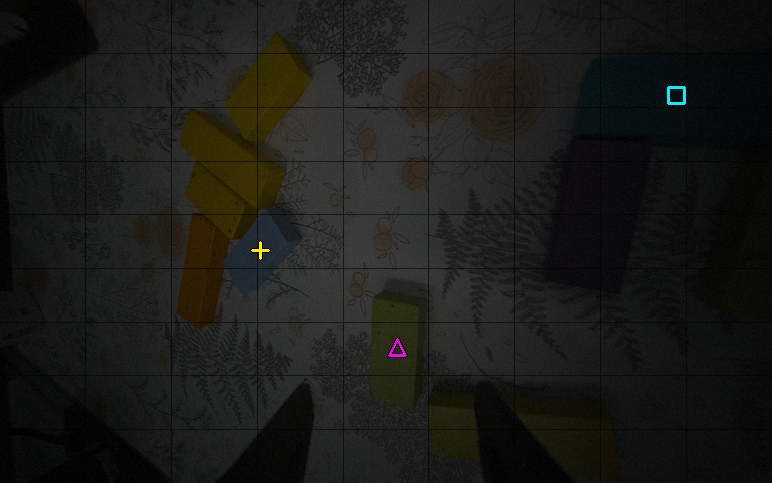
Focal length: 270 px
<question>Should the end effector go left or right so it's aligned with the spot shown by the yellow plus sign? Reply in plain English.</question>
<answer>To line up with the spot shown by the yellow plus sign, the gripper must shift left.</answer>
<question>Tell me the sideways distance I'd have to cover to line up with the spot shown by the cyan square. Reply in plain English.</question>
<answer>The arm's lateral step to align the jaws with the spot shown by the cyan square is 11.1 centimeters right.</answer>
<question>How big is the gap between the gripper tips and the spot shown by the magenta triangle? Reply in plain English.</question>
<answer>The spot shown by the magenta triangle is located 6.5 centimeters from the end effector's fingertips.</answer>
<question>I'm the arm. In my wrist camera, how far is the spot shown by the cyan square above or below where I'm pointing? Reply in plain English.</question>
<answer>The TCP, moving up or down in the tool frame to center on the spot shown by the cyan square, needs to go 8.9 centimeters up.</answer>
